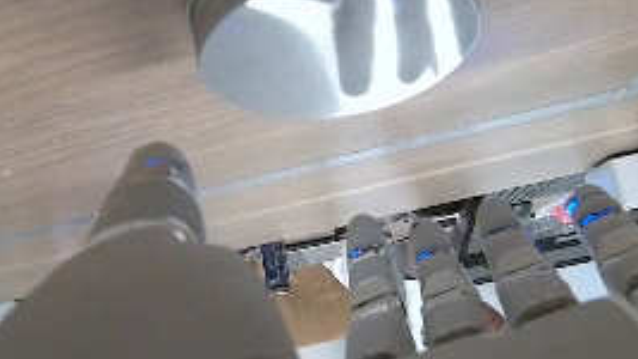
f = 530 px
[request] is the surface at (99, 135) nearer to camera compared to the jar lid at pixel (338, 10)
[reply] nope
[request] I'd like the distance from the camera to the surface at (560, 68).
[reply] 24.4 cm
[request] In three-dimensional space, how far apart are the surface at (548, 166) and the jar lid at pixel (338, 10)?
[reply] 39.7 cm
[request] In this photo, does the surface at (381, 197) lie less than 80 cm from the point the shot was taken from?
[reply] yep
